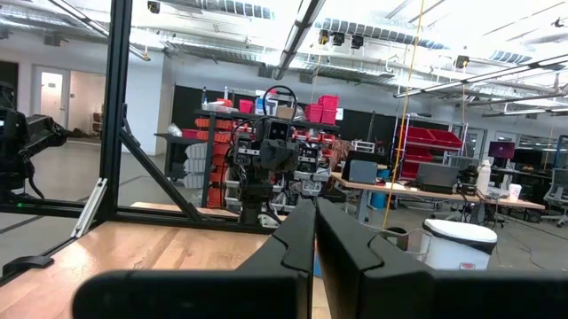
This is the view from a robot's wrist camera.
In camera coordinates, point x=131, y=195 has a depth of 333cm.
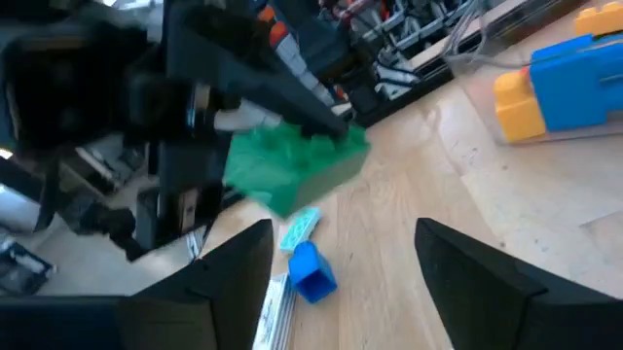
In camera coordinates, point x=472, y=68 has a depth of 26cm.
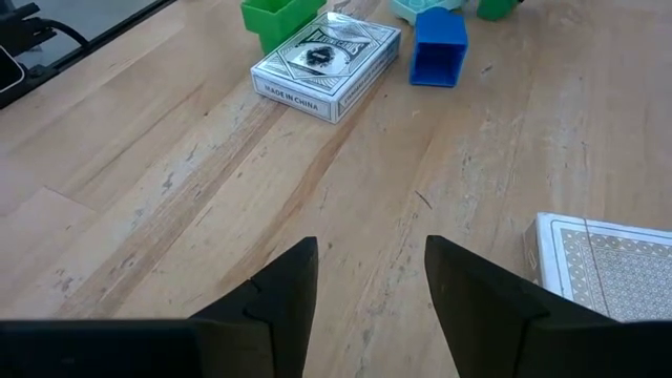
In camera coordinates, point x=474, y=257 has a depth of 9cm.
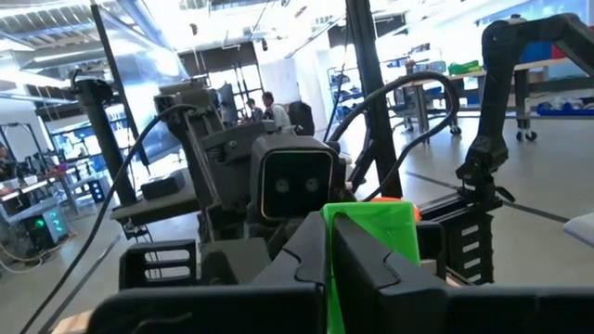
In camera coordinates, point x=200, y=70 has a depth of 513cm.
